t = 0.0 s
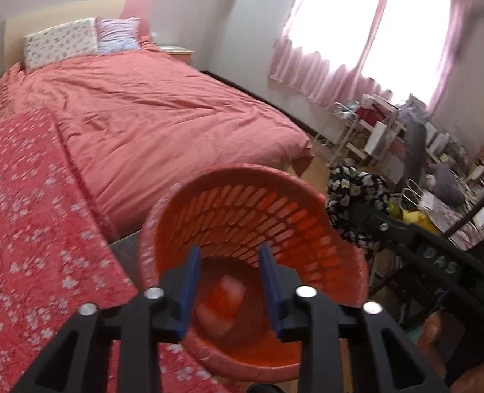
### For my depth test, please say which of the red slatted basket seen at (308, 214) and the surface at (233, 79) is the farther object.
The surface at (233, 79) is farther.

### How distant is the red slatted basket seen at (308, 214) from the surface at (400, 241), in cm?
Straight line: 23.8 centimetres.

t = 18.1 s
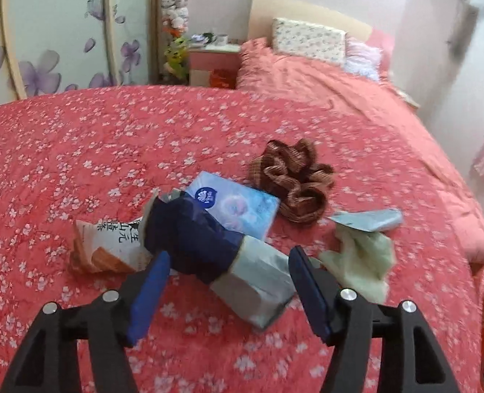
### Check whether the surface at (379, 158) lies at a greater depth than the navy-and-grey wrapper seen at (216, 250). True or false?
True

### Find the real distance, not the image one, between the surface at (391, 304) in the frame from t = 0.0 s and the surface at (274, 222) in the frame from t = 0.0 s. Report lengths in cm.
About 123.7 centimetres.

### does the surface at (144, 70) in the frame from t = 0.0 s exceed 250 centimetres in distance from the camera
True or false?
False

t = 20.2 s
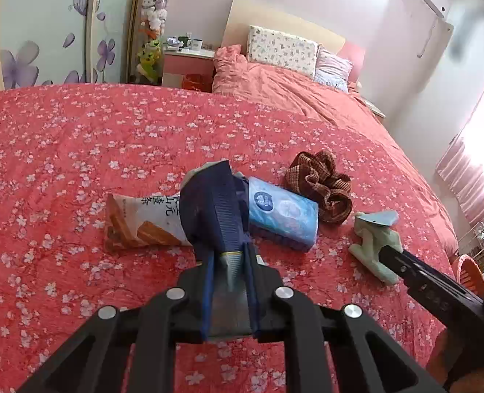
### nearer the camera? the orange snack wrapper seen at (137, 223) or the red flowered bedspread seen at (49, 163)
Closer: the orange snack wrapper

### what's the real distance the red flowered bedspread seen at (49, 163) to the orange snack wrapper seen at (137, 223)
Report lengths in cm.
Just about 14.5 centimetres.

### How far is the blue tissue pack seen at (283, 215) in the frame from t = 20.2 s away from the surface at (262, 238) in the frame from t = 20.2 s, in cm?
They're about 2.7 centimetres apart.

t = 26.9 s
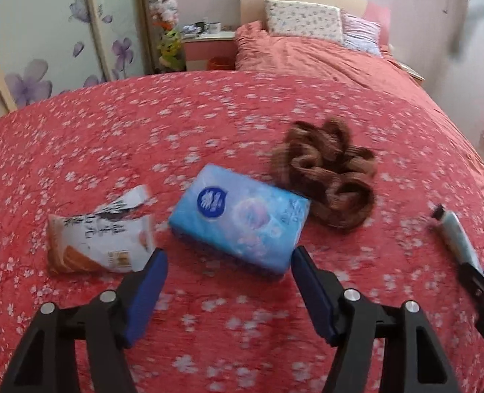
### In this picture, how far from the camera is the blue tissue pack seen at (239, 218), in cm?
About 12.7 centimetres from the camera.

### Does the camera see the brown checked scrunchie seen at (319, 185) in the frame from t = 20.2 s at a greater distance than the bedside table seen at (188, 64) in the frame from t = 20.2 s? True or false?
False

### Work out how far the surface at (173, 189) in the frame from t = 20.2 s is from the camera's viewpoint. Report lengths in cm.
Somewhere near 20.3 centimetres.

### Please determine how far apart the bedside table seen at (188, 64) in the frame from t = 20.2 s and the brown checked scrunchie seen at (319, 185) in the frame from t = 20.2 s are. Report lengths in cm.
About 180.3 centimetres.

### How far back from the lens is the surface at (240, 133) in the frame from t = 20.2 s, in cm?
Around 30.2 centimetres.

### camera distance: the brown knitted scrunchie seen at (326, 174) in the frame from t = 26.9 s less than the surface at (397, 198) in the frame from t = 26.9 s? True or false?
True

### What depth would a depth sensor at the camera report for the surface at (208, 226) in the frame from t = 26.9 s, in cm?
Maybe 12.5 centimetres.

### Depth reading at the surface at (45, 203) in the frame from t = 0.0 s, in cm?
Roughly 16.7 centimetres.

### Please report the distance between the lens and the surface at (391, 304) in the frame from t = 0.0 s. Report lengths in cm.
Looks like 101.6 centimetres.

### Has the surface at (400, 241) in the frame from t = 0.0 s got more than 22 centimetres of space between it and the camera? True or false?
False

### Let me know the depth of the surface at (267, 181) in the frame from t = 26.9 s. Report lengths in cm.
About 17.2 centimetres from the camera.

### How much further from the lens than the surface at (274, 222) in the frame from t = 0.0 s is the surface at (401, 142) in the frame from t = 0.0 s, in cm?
Something like 103.6 centimetres.

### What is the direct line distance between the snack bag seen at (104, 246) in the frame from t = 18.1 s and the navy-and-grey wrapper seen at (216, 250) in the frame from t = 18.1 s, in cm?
The distance is about 8.9 centimetres.

